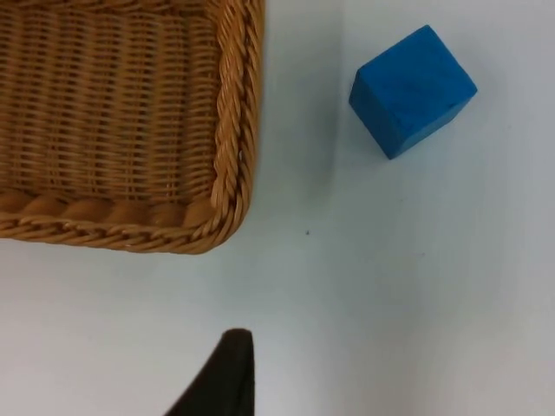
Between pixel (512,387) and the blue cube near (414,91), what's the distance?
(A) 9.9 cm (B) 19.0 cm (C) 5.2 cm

B

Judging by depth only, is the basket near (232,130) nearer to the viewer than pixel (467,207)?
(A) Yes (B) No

A

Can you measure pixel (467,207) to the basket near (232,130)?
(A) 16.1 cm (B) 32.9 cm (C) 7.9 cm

A

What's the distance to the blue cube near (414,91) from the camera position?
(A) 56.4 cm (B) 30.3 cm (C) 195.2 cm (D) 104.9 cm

B

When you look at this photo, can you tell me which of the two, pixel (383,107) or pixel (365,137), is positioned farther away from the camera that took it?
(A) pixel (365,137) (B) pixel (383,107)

A

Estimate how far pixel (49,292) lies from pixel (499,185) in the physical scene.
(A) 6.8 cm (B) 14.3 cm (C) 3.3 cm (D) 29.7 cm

D

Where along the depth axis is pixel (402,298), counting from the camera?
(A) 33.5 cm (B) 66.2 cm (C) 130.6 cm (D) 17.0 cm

A

